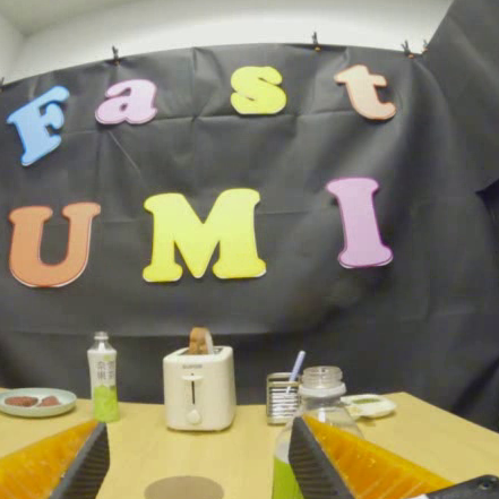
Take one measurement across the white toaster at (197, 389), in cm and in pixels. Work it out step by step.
Actual size ≈ 13.1 cm
Opposite edges: (165, 390), (235, 388)
Apparent size = √((235 - 165)² + (390 - 388)²) = 70 px
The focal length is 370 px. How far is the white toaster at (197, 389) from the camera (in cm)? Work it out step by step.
Distance = focal length · actual size / apparent size = 370 · 13.1 / 70 = 69.2 cm
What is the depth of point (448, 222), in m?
0.85
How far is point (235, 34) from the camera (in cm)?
123.4
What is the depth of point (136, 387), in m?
0.95
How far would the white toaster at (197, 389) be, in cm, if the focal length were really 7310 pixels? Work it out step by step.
Distance = focal length · actual size / apparent size = 7310 · 13.1 / 70 = 1368.0 cm
